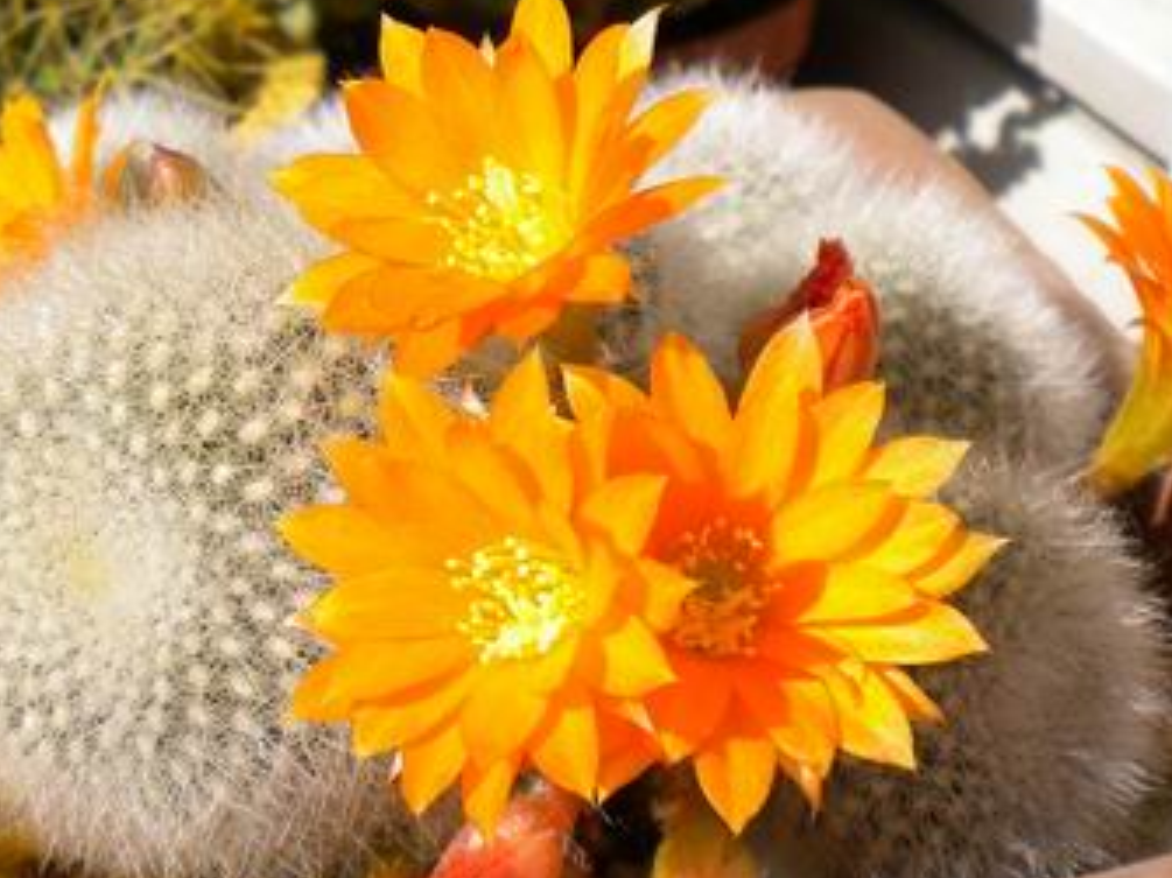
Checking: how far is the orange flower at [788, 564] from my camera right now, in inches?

10.7 in.

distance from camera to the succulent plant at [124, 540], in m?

0.282 m.

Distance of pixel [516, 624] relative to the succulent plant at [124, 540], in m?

0.036 m.

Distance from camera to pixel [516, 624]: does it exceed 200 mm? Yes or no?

Yes.

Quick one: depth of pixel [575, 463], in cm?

26.5 cm.

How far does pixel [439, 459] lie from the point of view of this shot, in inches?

10.5 in.

